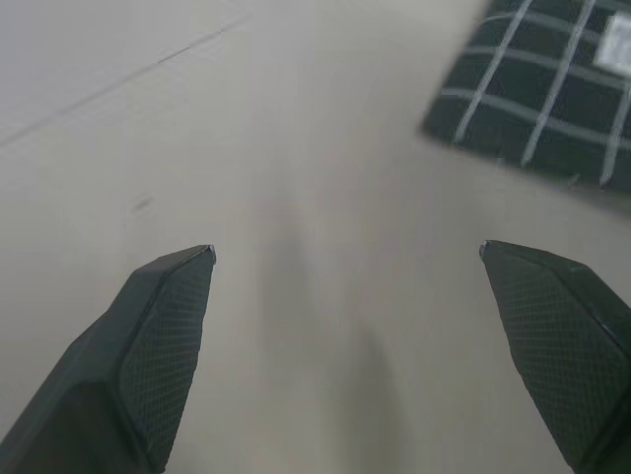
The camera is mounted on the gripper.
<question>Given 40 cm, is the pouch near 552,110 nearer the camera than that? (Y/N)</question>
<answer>Y</answer>
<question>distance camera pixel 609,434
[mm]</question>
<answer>~60 mm</answer>
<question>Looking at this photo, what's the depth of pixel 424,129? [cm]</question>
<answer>~20.4 cm</answer>
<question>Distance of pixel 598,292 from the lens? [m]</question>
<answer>~0.067 m</answer>
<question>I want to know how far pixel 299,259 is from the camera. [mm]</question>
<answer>~156 mm</answer>
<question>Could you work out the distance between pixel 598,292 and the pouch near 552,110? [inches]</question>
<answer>~6.5 in</answer>
